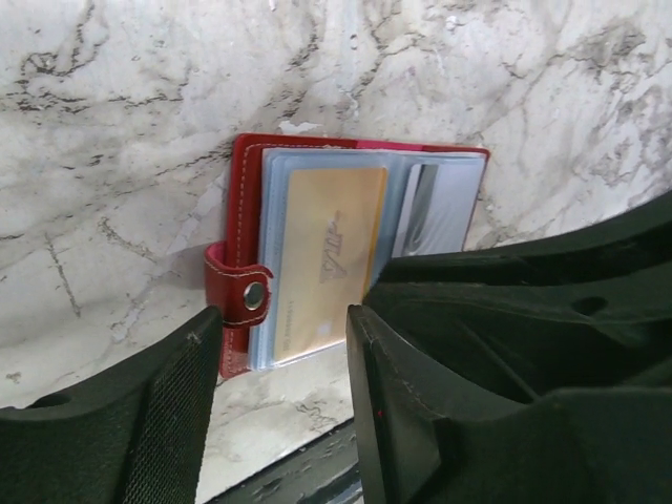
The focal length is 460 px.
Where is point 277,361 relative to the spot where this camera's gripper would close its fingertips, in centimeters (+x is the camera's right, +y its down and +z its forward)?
(-0.9, 2.9, 5.3)

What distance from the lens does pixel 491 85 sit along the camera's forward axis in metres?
0.252

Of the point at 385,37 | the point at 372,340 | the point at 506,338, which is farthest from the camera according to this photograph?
the point at 385,37

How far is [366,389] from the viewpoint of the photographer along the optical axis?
0.110m

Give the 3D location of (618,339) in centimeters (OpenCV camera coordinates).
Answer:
(8.4, 2.6, 14.0)

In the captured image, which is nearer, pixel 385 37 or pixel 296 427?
pixel 385 37

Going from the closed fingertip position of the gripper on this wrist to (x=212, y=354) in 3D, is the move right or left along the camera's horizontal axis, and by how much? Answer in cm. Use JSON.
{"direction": "left", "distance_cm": 1.8}

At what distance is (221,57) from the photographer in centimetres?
15.1

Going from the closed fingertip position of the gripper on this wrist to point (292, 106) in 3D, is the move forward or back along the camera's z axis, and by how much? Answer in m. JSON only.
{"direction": "forward", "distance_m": 0.027}

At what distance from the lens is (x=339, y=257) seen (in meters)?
0.205

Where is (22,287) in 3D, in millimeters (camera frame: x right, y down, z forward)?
(-97, 11, 134)

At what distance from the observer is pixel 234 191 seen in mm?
166

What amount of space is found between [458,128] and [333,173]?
0.095 m

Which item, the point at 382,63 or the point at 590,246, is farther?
the point at 382,63

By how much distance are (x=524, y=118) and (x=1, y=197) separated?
10.71 inches

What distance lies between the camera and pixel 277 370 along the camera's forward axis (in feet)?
0.722

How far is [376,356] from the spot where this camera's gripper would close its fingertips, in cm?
5.5

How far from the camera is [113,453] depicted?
0.200ft

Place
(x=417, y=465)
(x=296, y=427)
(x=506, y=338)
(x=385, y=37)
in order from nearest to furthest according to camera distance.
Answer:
(x=417, y=465) → (x=506, y=338) → (x=385, y=37) → (x=296, y=427)

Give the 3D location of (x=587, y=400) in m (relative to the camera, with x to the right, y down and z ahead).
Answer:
(0.019, 0.011, 0.035)

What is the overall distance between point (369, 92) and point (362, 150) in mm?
26

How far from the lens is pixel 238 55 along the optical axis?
0.154 meters

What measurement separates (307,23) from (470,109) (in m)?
0.115

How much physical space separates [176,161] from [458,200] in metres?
0.151

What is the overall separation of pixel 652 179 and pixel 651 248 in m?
0.389

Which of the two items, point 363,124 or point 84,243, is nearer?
point 84,243

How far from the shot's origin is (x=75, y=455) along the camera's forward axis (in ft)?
0.166
